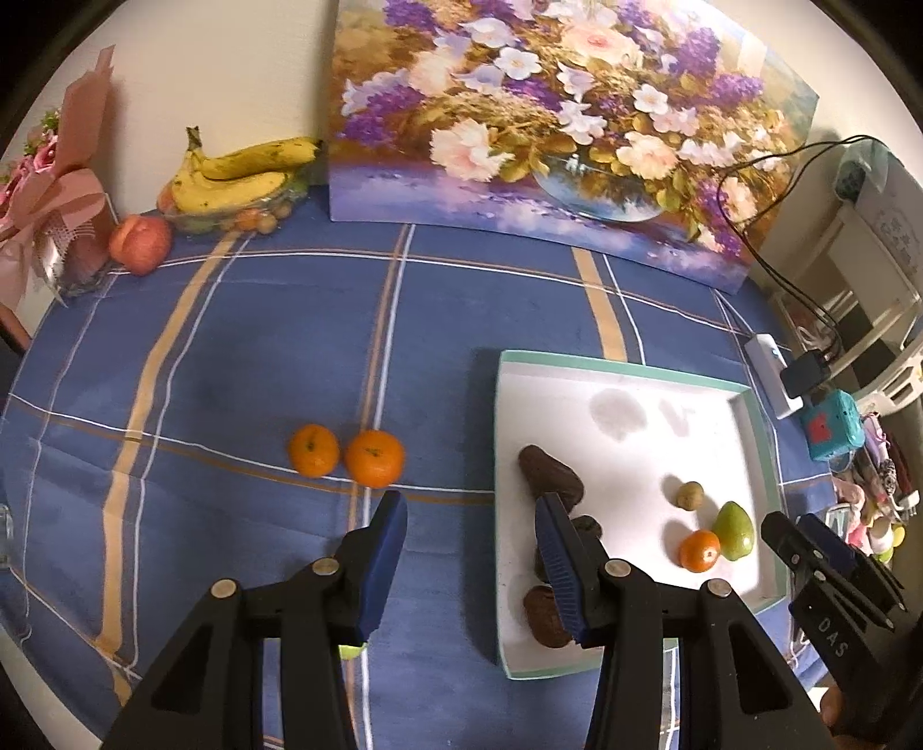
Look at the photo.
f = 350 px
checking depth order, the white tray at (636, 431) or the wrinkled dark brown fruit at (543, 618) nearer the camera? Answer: the wrinkled dark brown fruit
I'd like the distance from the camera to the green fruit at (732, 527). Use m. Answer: 0.220 metres
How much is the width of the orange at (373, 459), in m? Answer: 0.038 metres
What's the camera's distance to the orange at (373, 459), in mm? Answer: 213 millimetres
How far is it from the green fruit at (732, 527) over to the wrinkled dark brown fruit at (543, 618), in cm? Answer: 18.0 centimetres
